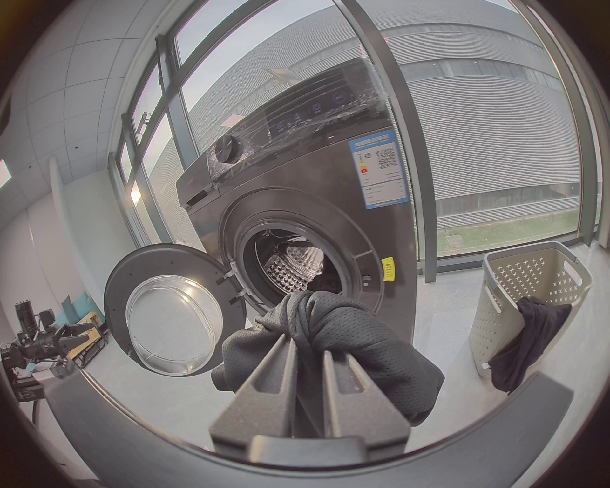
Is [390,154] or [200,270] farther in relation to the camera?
[200,270]

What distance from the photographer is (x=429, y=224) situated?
0.661 meters

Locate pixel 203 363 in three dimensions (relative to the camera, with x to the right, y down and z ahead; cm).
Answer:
(-29.0, 34.4, 35.9)

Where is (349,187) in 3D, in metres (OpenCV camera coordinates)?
(0.070, -0.090, 0.253)

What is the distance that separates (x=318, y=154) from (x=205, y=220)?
374 mm

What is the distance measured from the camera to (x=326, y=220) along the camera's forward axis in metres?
0.304

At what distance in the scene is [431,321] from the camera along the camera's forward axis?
578mm

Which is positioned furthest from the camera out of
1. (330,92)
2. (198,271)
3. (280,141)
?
(198,271)

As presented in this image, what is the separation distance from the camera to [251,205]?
35.5 cm

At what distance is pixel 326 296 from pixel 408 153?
82.6cm

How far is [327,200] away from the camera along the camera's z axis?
278mm

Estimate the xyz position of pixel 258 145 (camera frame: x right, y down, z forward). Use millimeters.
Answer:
(-86, -180, 268)

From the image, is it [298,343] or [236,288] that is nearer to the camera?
[298,343]

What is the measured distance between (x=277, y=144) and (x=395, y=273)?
31.5cm

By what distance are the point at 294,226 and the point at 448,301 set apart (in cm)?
83.4

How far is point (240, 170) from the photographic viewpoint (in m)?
0.309

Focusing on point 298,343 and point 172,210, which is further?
point 172,210

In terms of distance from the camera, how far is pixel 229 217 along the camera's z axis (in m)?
0.397

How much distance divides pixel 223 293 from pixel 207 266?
3.83 inches

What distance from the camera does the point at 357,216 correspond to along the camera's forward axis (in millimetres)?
271

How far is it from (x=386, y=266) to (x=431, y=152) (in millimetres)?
739

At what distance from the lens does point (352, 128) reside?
0.688 ft

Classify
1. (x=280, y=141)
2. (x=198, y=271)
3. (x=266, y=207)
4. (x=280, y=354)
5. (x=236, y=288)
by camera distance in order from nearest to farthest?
(x=280, y=354) → (x=280, y=141) → (x=266, y=207) → (x=198, y=271) → (x=236, y=288)
